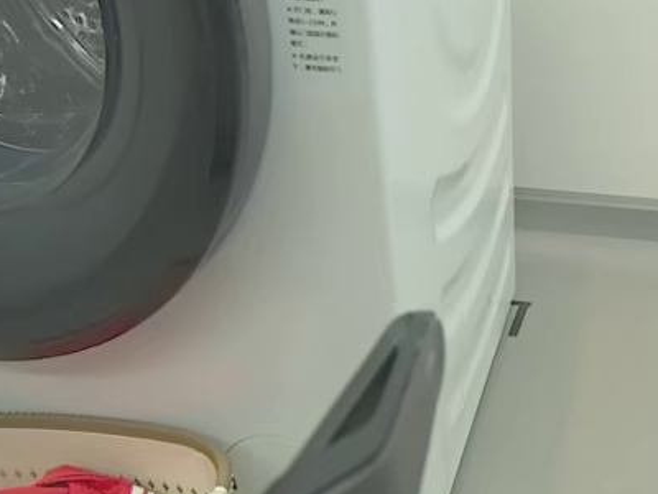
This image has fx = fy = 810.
- What's the depth of the point at column 33, row 190 in this frame?
1) 40.5 centimetres
2) 26.0 centimetres
3) 98.4 centimetres
4) 63.1 centimetres
- 4
- What's nearer the camera in this picture, the point at column 546, row 310 or the point at column 634, row 384?
1) the point at column 634, row 384
2) the point at column 546, row 310
- 1
- Out of the point at column 372, row 313 and the point at column 51, row 397, which is closer in?
1) the point at column 51, row 397
2) the point at column 372, row 313
- 2
